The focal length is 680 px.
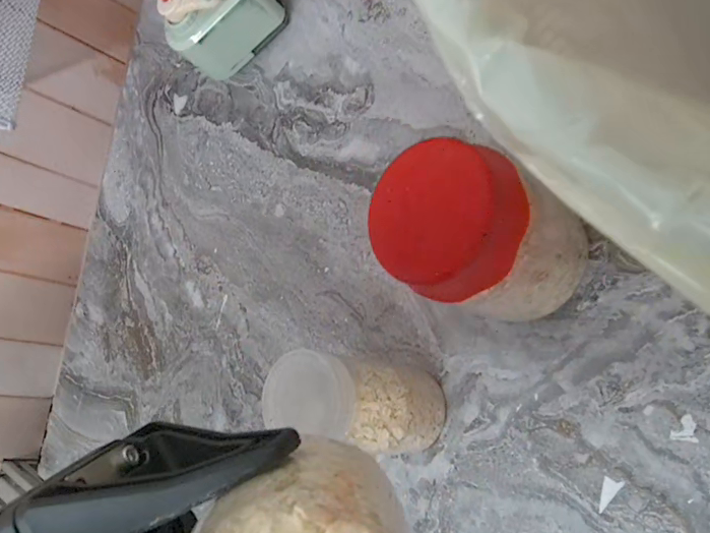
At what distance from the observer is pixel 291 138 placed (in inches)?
22.28

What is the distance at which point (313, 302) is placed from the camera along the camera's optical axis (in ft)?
1.726

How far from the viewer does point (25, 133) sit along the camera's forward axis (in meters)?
0.714

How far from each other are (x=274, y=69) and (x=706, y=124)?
1.604 ft

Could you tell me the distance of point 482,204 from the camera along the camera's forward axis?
1.030ft

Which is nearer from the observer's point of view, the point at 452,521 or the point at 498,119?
the point at 498,119

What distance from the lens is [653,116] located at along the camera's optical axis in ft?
0.444

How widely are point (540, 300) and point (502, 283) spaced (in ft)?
0.179

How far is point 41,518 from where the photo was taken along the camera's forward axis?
17.3 centimetres

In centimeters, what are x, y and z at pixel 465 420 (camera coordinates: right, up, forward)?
(6.7, -9.4, 44.0)

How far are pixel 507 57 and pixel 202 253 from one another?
0.495m

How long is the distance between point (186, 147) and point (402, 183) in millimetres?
357

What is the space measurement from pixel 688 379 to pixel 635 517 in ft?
0.239

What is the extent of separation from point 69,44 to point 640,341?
63.4cm

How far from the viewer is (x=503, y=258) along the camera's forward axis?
12.80 inches

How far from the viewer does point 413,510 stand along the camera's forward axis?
44.8 centimetres

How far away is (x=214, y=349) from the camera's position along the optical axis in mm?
575

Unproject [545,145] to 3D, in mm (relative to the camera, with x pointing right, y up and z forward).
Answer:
(34, 20, 136)

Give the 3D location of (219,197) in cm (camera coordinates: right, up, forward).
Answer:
(-12.4, 5.4, 60.3)
